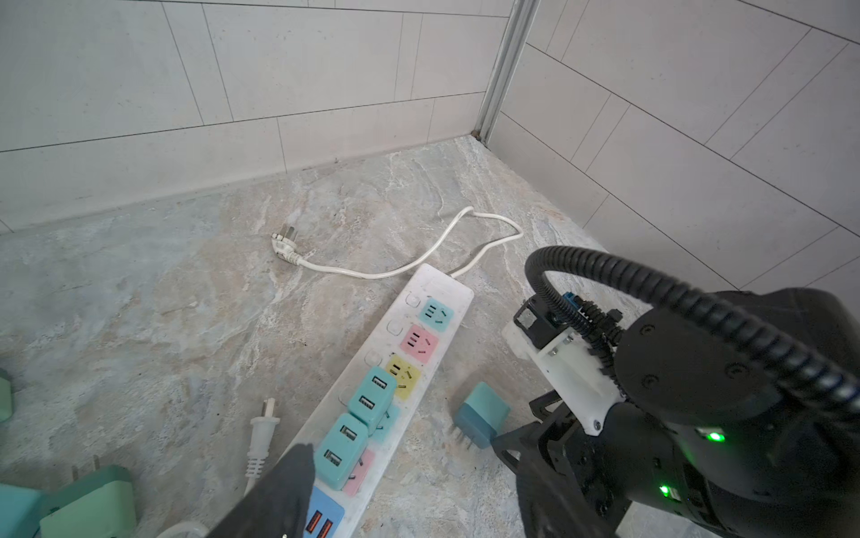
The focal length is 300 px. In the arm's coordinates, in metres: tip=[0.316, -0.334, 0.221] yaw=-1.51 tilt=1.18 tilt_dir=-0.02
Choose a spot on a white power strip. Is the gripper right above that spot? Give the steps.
White power strip: pixel (431, 284)
Spot straight below the gripper: (372, 516)
Error right in the picture: about 0.050 m
Error up in the picture: about 0.213 m
Picture right, in the arm's axes = (cos(yaw), sin(yaw)) = (cos(-1.51), sin(-1.51)) = (0.061, -0.998)
Picture up, in the arm's axes = (-sin(yaw), cos(yaw)) = (0.998, 0.061)
Move = error right * picture right + error up * picture up = 0.050 * (0.061, -0.998) + 0.213 * (0.998, 0.061) = (0.216, -0.037) m
Goal = tip + move = (0.316, -0.334) + (0.216, -0.037) = (0.532, -0.371) m
Length of the move = sqrt(0.216^2 + (-0.037)^2) = 0.219 m
Lined up (within 0.02 m)? 0.219 >= 0.02, so no
